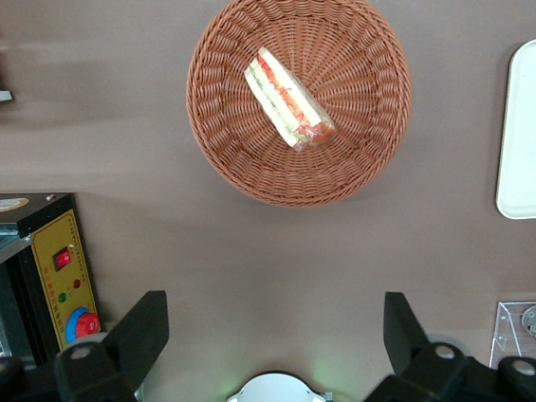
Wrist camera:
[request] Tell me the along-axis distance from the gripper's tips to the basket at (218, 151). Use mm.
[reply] About 360 millimeters, forward only.
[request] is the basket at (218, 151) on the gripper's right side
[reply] Nope
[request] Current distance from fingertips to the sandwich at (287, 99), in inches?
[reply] Distance is 12.2 inches.
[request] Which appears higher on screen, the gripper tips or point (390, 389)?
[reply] In the image, the gripper tips appear higher than point (390, 389).
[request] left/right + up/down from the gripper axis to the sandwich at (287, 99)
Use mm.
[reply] Move the gripper 8 millimeters to the left and 100 millimeters up.
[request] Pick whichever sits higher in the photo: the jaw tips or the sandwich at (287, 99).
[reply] The sandwich at (287, 99) is higher in the photo.
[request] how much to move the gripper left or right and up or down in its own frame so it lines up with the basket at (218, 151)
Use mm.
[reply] The alignment correction needed for the basket at (218, 151) in gripper coordinates is 108 millimeters to the left and 33 millimeters up.
